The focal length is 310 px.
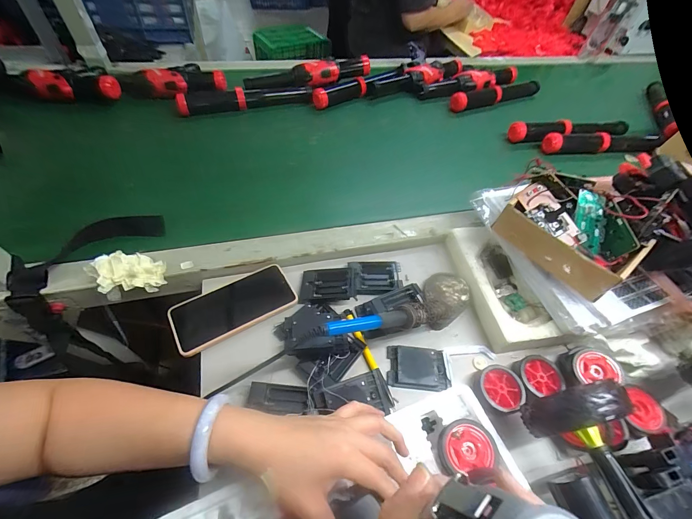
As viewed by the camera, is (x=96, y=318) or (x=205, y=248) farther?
(x=96, y=318)

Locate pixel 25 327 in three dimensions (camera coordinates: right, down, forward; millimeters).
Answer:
(-457, 97, 445)

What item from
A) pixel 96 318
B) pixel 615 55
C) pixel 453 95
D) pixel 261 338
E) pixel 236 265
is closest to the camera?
pixel 261 338

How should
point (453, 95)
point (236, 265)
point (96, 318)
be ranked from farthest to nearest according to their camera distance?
point (453, 95)
point (96, 318)
point (236, 265)

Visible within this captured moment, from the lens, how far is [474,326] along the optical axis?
452 mm

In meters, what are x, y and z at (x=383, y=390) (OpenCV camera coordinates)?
(0.047, 0.164, 0.391)

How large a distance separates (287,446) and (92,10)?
4.149 ft

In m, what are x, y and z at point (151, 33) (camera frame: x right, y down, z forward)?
(-0.628, -0.727, 1.006)

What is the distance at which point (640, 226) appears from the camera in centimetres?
40.1

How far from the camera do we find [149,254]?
1.518ft

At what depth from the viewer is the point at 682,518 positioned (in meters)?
0.26

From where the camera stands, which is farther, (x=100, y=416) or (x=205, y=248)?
(x=205, y=248)

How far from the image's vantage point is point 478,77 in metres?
0.84

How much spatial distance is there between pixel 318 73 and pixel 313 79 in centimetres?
1.8

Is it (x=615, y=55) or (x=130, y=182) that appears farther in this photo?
(x=615, y=55)

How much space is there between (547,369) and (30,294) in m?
0.69

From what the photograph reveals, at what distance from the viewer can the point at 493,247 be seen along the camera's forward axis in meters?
0.52

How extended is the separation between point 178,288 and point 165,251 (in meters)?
0.06

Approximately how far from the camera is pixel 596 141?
71.7 centimetres

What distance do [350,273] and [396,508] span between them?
0.33 metres

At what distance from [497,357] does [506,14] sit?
5.385 ft

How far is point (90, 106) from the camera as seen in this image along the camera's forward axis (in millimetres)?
755

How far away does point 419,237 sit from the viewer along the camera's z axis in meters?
0.53
